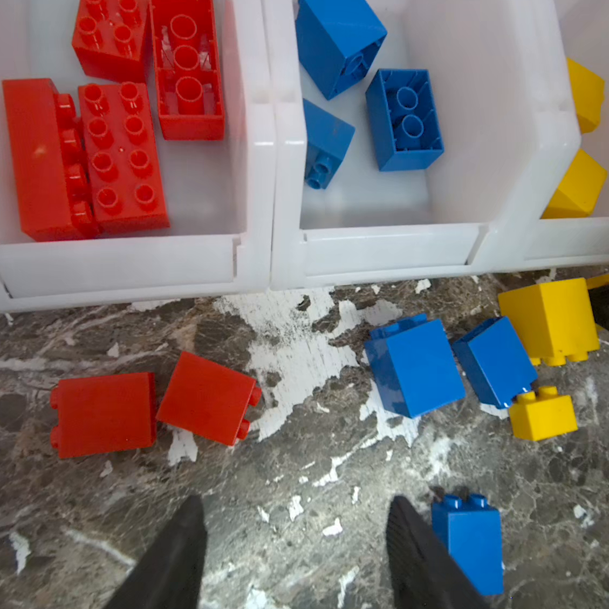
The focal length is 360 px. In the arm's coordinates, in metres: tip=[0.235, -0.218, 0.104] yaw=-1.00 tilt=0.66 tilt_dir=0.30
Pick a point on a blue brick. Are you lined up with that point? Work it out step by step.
Blue brick: pixel (399, 95)
Where the gripper would land if lowered vertically: (252, 448)
Error right in the picture: about 0.080 m
Error up in the picture: about 0.183 m
Picture right, in the arm's axes = (cos(yaw), sin(yaw)) = (cos(-1.00), sin(-1.00)) = (0.540, -0.841)
Picture up, in the arm's axes = (-sin(yaw), cos(yaw)) = (0.841, 0.540)
Move = error right * picture right + error up * picture up = 0.080 * (0.540, -0.841) + 0.183 * (0.841, 0.540) = (0.197, 0.032) m
Target = tip + move = (0.235, -0.218) + (0.197, 0.032) = (0.432, -0.186) m
Length of the move = sqrt(0.197^2 + 0.032^2) = 0.200 m
Lined up (within 0.02 m)? 0.200 >= 0.02, so no
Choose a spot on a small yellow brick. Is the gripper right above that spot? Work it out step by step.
Small yellow brick: pixel (542, 416)
Where the gripper would land if lowered vertically: (252, 448)
Error right in the picture: about 0.165 m
Error up in the picture: about 0.012 m
Picture right, in the arm's axes = (cos(yaw), sin(yaw)) = (cos(-1.00), sin(-1.00)) = (0.540, -0.841)
Picture up, in the arm's axes = (-sin(yaw), cos(yaw)) = (0.841, 0.540)
Move = error right * picture right + error up * picture up = 0.165 * (0.540, -0.841) + 0.012 * (0.841, 0.540) = (0.099, -0.132) m
Target = tip + move = (0.235, -0.218) + (0.099, -0.132) = (0.334, -0.350) m
Length of the move = sqrt(0.099^2 + (-0.132)^2) = 0.165 m
Lined up (within 0.02 m)? 0.165 >= 0.02, so no
